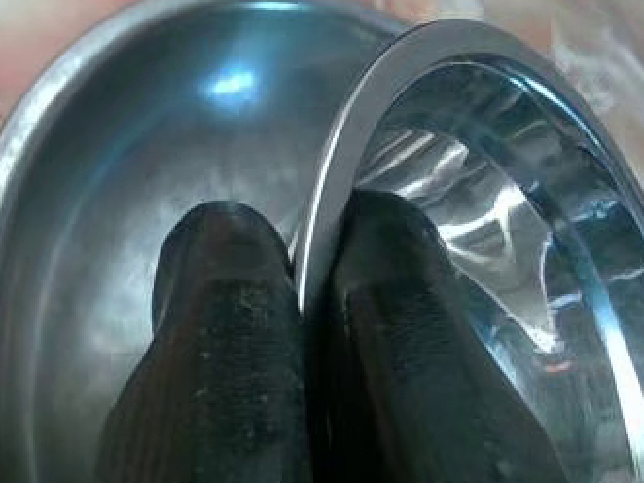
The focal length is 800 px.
Give the depth of the bowl @ <528, 260> relative to the camera.
Answer:
From the viewpoint of this photo, the bowl @ <528, 260> is 184 millimeters away.
So how far away from us is the surface at <285, 289> in this picture?
Answer:
The distance from the camera to the surface at <285, 289> is 76 millimeters.
camera to the surface at <637, 386> distance pls
Answer:
The surface at <637, 386> sits 190 millimeters from the camera.
Which has more distance from the camera: the surface at <635, 193> or the surface at <464, 318>?
Answer:
Comparing how far the surface at <464, 318> and the surface at <635, 193> are from the camera, the farther is the surface at <635, 193>.
I want to know how far the surface at <485, 357> is from the camera.
Answer:
As far as I can tell, the surface at <485, 357> is 69 millimeters from the camera.
The bowl @ <528, 260> is how far from the surface at <493, 263>?
Answer:
The straight-line distance between the surface at <493, 263> and the bowl @ <528, 260> is 10 millimeters.
What depth does the camera see the surface at <493, 263> at?
Answer:
The picture puts the surface at <493, 263> at a depth of 179 millimeters.
